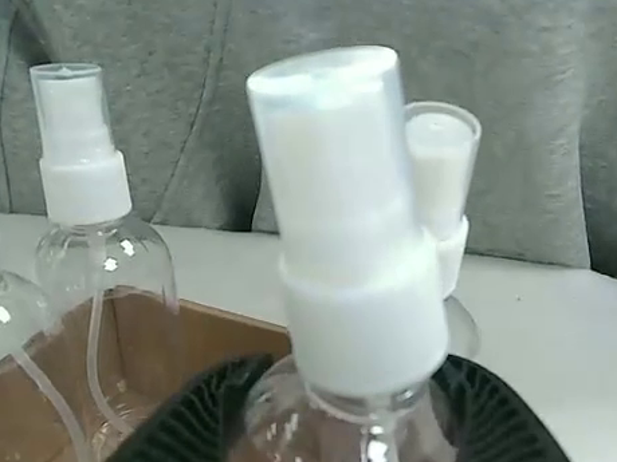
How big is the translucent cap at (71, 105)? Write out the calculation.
Physical size ≈ 2.6 cm
Endpoints: (65, 64), (80, 162)
Apparent size = √((80 − 65)² + (162 − 64)²) = 99 px
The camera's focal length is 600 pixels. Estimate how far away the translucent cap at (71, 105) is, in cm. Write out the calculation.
Depth = focal length × physical size / apparent size = 600 × 2.6 / 99 = 15.8 cm
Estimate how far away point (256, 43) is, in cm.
28.5
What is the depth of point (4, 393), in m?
0.200
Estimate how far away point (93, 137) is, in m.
0.168
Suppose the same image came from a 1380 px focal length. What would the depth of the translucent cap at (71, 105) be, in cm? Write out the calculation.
Depth = focal length × physical size / apparent size = 1380 × 2.6 / 99 = 36.2 cm
